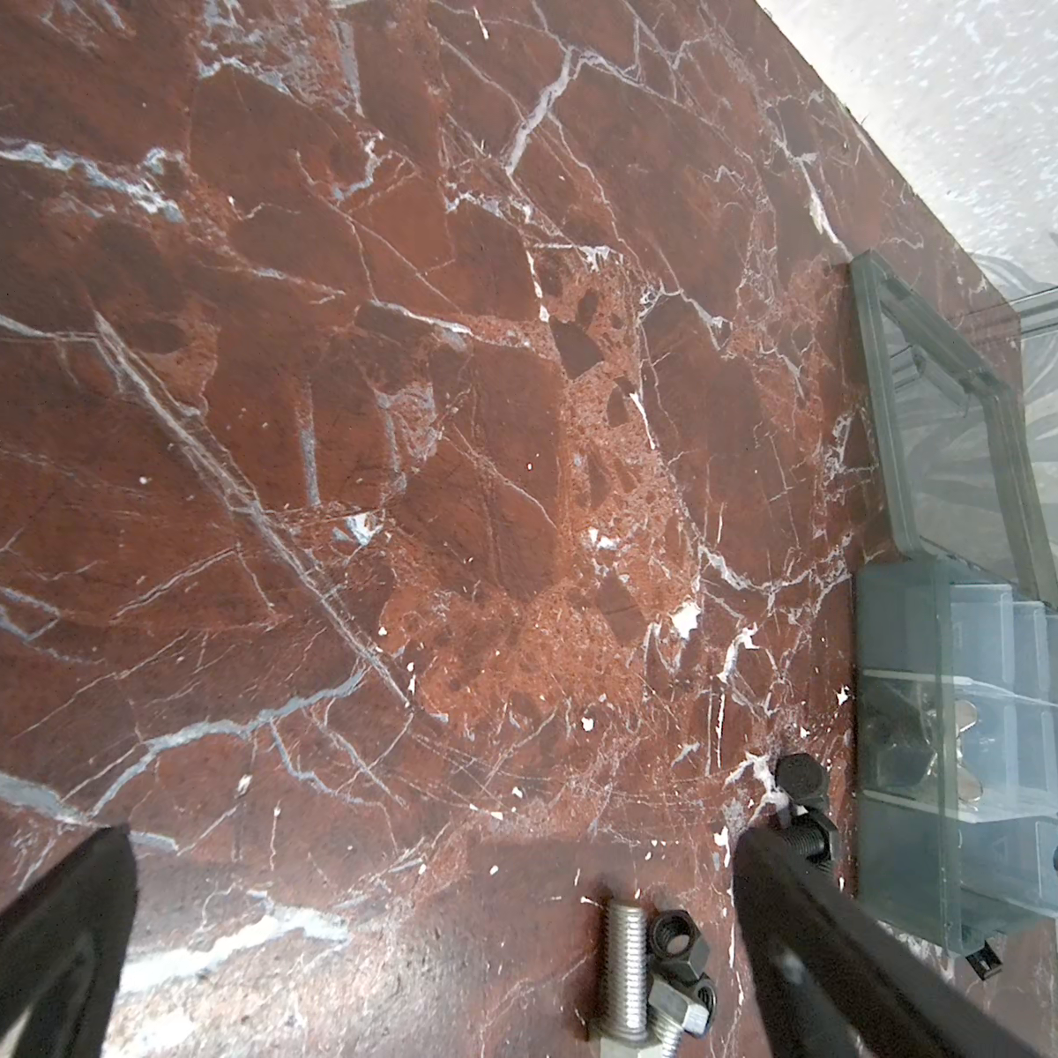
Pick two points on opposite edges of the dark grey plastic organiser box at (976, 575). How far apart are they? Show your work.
Real size ≈ 44.6 cm
Edge pixels: (974, 349), (981, 946)
Apparent size = sqrt((981 - 974)^2 + (946 - 349)^2) = 597 px
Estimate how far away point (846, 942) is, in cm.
7.1
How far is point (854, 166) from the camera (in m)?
0.437
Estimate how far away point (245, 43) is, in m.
0.187
